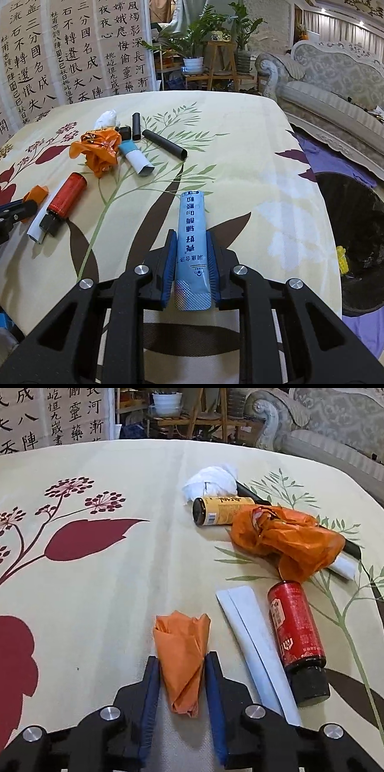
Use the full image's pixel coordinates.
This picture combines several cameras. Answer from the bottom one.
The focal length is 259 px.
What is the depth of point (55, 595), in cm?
15.2
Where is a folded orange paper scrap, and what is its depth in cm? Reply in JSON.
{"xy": [182, 654], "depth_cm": 11.8}
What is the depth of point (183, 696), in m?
0.109
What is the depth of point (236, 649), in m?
0.138
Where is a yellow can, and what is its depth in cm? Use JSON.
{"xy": [222, 510], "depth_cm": 19.7}
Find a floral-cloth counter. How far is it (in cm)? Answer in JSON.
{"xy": [77, 612], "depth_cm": 14.6}
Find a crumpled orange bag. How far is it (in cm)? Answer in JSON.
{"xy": [288, 542], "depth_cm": 13.9}
